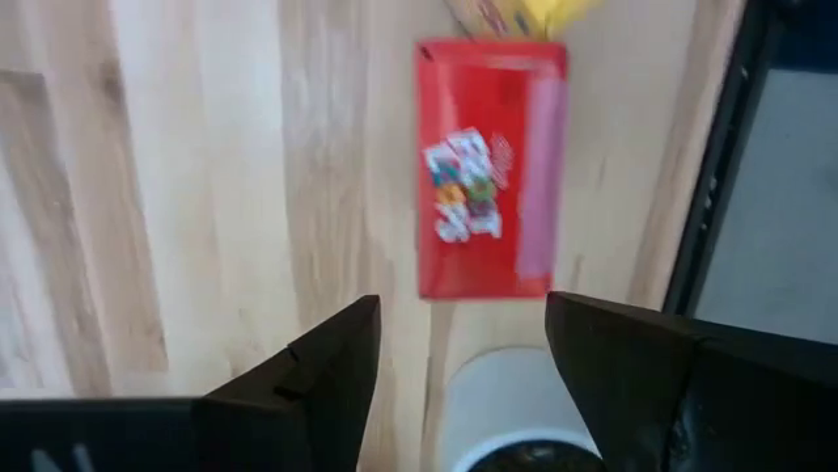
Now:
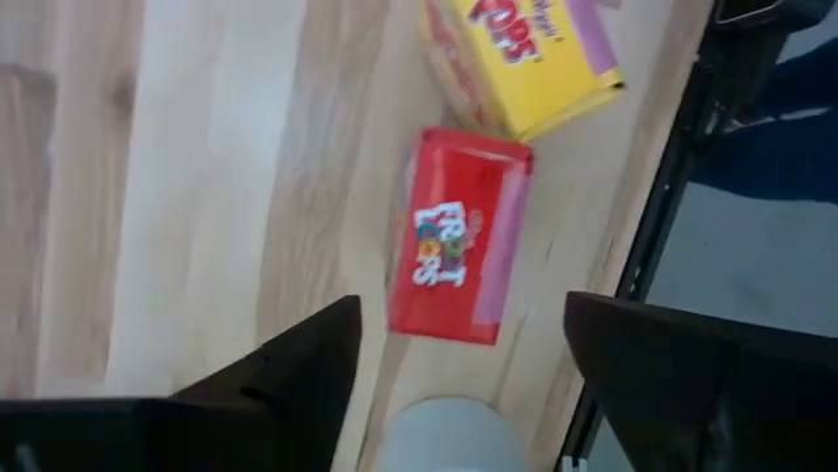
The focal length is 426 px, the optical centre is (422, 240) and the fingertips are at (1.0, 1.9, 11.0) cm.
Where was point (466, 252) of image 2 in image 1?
[498, 195]
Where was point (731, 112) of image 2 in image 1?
out of view
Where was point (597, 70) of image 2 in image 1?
out of view
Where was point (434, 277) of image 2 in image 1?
[463, 230]
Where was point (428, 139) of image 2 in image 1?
[430, 56]
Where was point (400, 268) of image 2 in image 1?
[421, 222]
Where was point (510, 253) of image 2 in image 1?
[553, 185]
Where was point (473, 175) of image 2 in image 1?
[490, 92]
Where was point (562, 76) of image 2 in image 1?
out of view
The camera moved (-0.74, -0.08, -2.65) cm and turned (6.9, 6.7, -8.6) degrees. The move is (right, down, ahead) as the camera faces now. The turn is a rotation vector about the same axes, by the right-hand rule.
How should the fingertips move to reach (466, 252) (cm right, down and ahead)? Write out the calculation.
In image 1: (498, 195)
Lens distortion: small
Without the rotation = (498, 195) rotated by (-6.9, -6.7, 8.6) degrees = (449, 255)
Disparity in x = 449 − 466 = -17 px
Pixels from centre = 449 − 422 = 27 px
Depth = (focal length × move right − pixels from centre × move ahead) / disparity = (426 × (-0.74) − 27 × (-2.65)) / (-17) = (-315.24 − (-71.55)) / (-17) = -243.69 / (-17) = 14.3 cm
Right of the camera = (x − centre x) × depth / focal length = (466 − 422) × 14.3 / 426 = 1.5 cm
Down from the camera = (y − centre y) × depth / focal length = (252 − 240) × 14.3 / 426 = 0.4 cm
From the fingertips = (right, down, depth) − fingertips = (1.5, 0.4, 14.3) − (1.0, 1.9, 11.0) = (0.5, -1.5, 3.3) cm
Would the fingertips close on that exact spot? no
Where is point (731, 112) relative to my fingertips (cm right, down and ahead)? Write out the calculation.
In image 1: out of view, so can't triangulate
Estimated depth ≈ 24.9 cm
Right of the camera ≈ 18.3 cm
Down from the camera ≈ -7.6 cm
From the fingertips = (right, down, depth) − fingertips = (18.3, -7.6, 24.9) − (1.0, 1.9, 11.0) = (17.3, -9.5, 13.9) cm
Would the fingertips close on that exact spot? no
